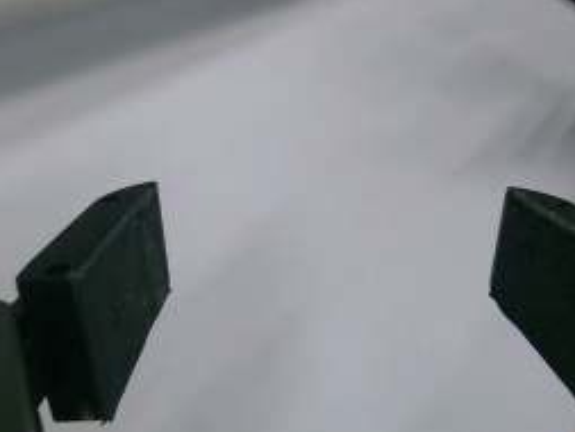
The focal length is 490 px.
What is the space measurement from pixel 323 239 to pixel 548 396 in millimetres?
111

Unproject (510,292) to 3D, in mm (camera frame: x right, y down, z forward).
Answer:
(47, 16, 102)

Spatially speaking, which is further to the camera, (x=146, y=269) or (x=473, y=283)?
(x=473, y=283)

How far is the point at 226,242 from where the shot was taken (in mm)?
198

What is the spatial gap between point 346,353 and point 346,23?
0.218 meters

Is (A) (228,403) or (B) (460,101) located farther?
(B) (460,101)

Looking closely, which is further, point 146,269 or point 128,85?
point 128,85

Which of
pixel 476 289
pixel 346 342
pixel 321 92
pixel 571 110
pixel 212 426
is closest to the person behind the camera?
pixel 212 426

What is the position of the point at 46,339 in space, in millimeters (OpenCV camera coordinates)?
(-36, 18, 73)

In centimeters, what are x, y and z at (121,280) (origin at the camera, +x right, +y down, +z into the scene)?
(-2.8, 1.1, 8.4)

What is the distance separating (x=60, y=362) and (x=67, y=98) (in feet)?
0.579

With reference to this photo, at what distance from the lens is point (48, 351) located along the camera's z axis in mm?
73

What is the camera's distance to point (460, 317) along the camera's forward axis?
206 millimetres

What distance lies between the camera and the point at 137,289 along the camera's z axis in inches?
3.61

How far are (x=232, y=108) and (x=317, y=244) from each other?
0.085m

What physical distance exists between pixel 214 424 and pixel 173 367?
2.3cm

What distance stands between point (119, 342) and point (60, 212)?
0.396ft

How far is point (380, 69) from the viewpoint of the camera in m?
0.295

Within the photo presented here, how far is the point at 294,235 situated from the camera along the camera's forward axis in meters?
0.209

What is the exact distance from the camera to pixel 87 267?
0.073 meters

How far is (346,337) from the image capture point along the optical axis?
187 mm

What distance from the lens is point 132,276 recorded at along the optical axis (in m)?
0.089

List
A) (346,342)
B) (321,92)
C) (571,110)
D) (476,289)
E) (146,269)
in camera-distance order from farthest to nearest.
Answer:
(571,110) → (321,92) → (476,289) → (346,342) → (146,269)
